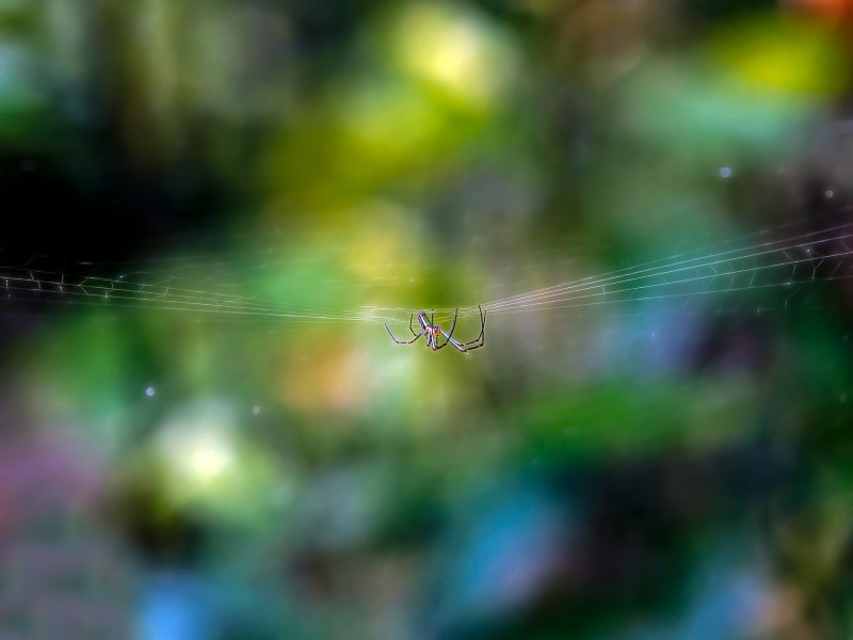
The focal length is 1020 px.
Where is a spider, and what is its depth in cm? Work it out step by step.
Location: (441, 332)
Edges: (385, 328), (485, 334)
Size in the image = sqrt((485 - 385)^2 + (334 - 328)^2) = 100 px
Real size: about 2.2 cm
Distance from the camera = focal length * real size / size in the image = 1020 * 2.2 / 100 = 22.4 cm
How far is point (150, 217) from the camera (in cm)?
17.3
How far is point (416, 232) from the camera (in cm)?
17.6
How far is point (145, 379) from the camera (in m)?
0.172
